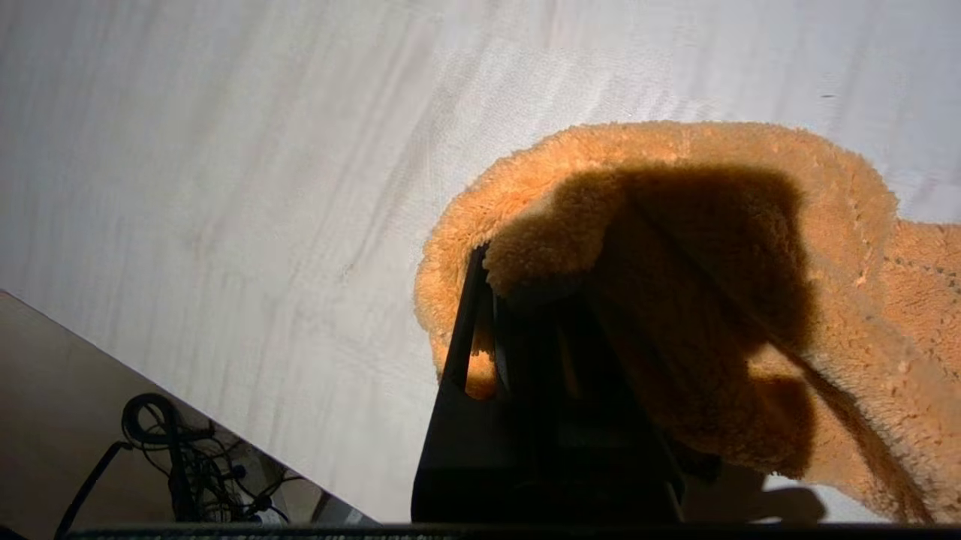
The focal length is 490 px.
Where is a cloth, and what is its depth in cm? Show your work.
Position in the image: (826, 226)
Edge pixels: (675, 439), (773, 125)
Size in the image = √((773 − 675)² + (439 − 125)²) = 329 px
Physical size ≈ 9.4 cm
Distance from the camera = focal length × physical size ÷ size in the image = 490 × 9.4 ÷ 329 = 14.0 cm
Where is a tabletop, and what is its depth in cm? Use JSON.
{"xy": [226, 187], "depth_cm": 21.8}
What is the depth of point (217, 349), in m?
0.225
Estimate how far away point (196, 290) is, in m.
0.227
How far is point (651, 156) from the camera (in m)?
0.132
